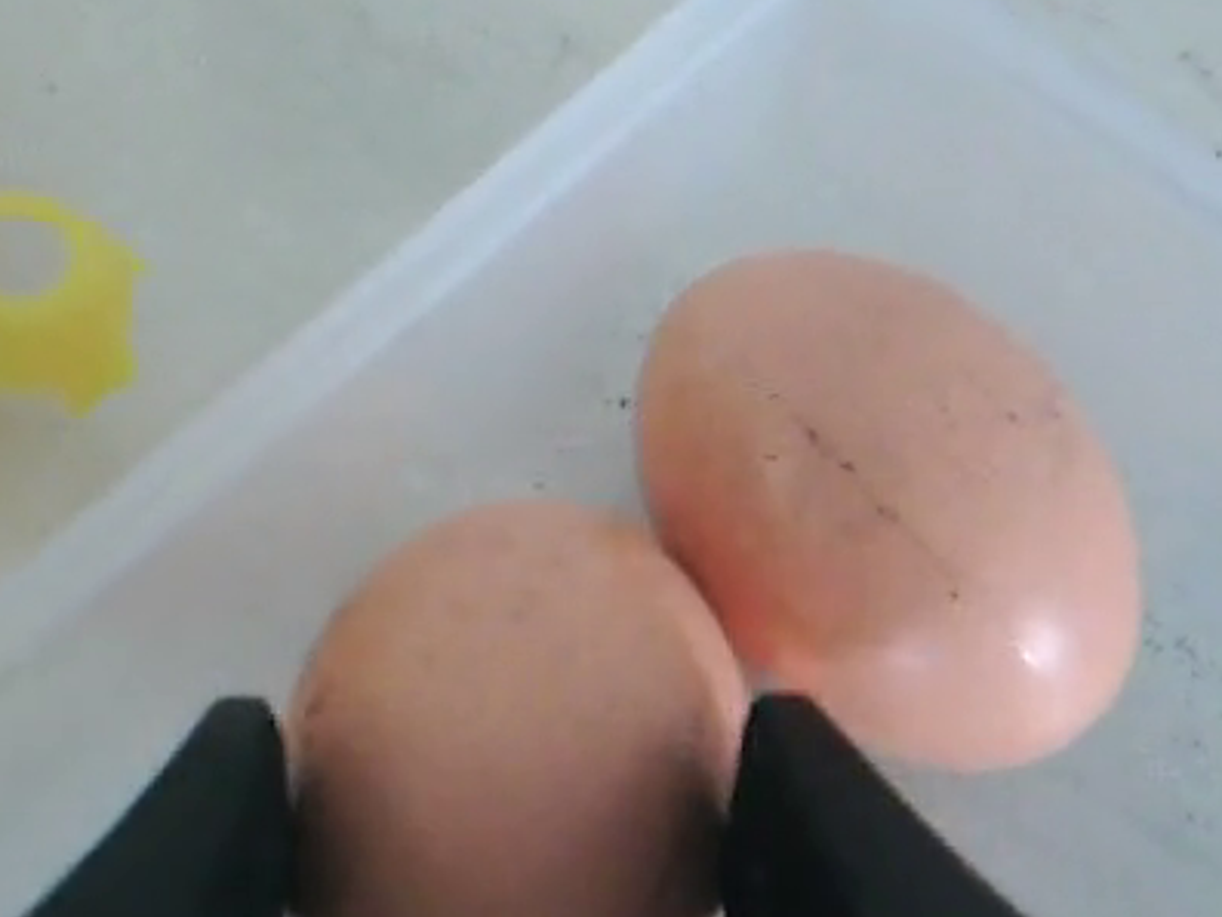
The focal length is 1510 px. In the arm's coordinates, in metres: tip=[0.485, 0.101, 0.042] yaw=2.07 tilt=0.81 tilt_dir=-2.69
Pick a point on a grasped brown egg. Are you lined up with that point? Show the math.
Grasped brown egg: at (506, 810)
Spot straight below the gripper: (513, 805)
Gap right in the image ≈ -0.002 m
Gap up in the image ≈ -0.004 m
Image right, in the arm's axes = (cos(yaw), sin(yaw)) = (cos(2.07), sin(2.07)) = (-0.479, 0.878)
Image up, in the arm's axes = (-sin(yaw), cos(yaw)) = (-0.878, -0.479)
Move = gap right * image right + gap up * image up = -0.002 * (-0.479, 0.878) + (-0.004) * (-0.878, -0.479) = (0.004, 0.000) m
Goal = tip + move = (0.485, 0.101) + (0.004, 0.000) = (0.489, 0.101) m
Length of the move = sqrt(0.004^2 + 0.000^2) = 0.004 m
Lined up (within 0.02 m)? 0.004 < 0.02, so yes
